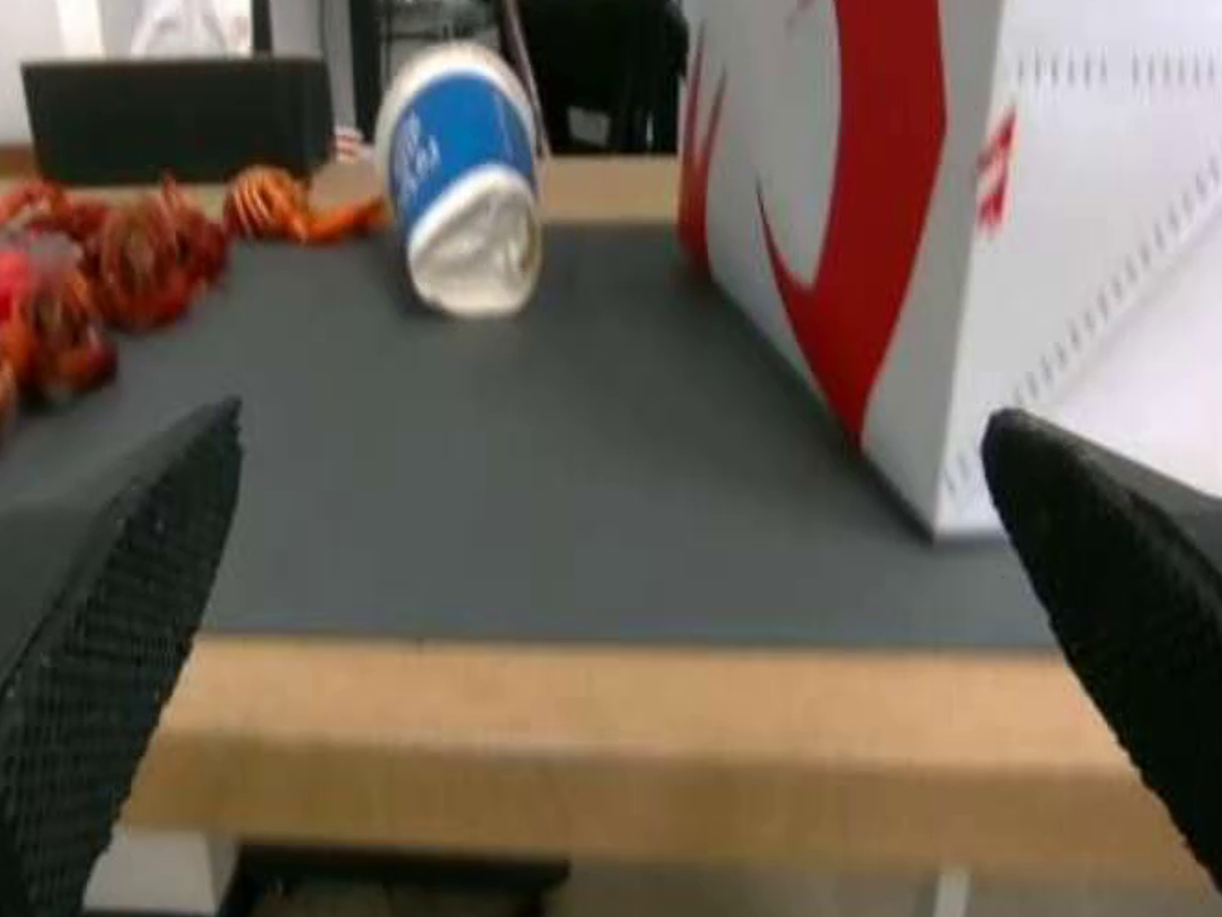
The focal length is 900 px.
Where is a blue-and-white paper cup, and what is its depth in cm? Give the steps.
Pixel: (453, 124)
Edge pixels: (451, 45), (464, 314)
Size in pixels = √((464 - 451)² + (314 - 45)²) = 269 px
Real size ≈ 13.2 cm
Distance from the camera = focal length × real size / size in pixels = 900 × 13.2 / 269 = 44.2 cm
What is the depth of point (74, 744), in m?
0.083
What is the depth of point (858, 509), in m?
0.264
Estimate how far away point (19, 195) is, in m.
0.505
